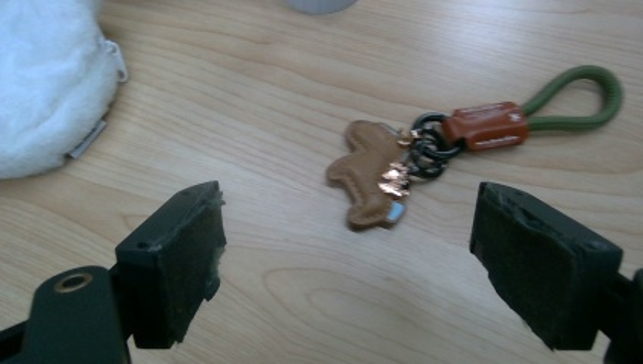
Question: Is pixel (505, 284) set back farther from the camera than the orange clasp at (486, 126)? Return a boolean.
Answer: false

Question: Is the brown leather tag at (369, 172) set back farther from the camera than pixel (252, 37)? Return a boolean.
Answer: false

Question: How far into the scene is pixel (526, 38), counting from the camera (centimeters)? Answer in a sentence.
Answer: Pixel (526, 38) appears at a camera distance of 20.2 cm.

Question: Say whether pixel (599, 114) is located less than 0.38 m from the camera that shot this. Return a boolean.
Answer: true

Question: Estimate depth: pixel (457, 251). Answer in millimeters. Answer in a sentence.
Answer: From the lens, pixel (457, 251) is about 150 mm away.

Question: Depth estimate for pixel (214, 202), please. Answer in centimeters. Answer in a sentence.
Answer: Measured from the camera, pixel (214, 202) is 8.7 cm away.

